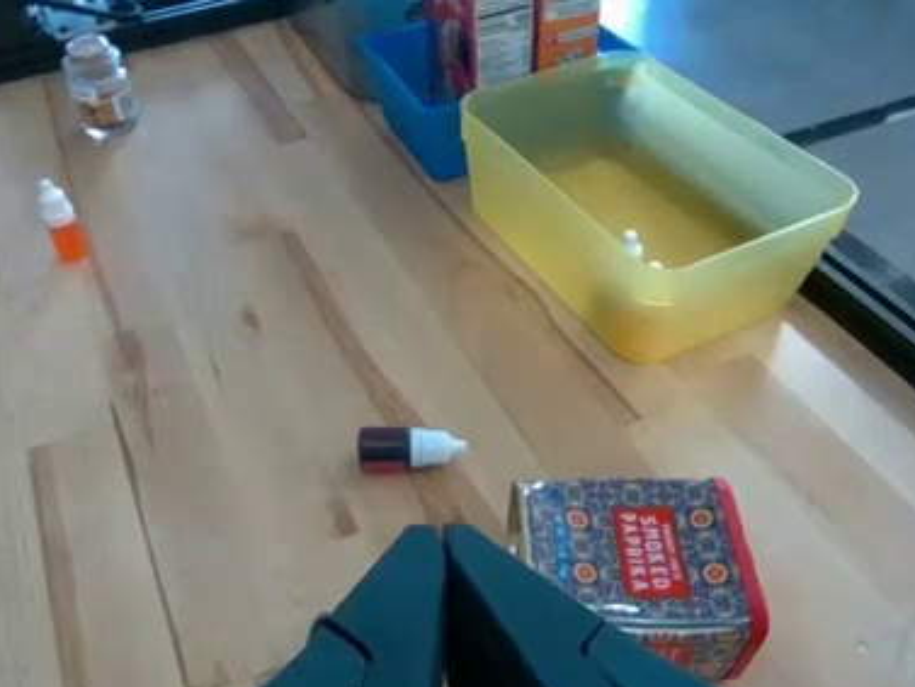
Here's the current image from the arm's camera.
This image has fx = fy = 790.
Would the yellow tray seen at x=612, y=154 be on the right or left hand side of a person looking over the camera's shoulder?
Right.
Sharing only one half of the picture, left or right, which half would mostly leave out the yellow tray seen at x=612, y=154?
Left.
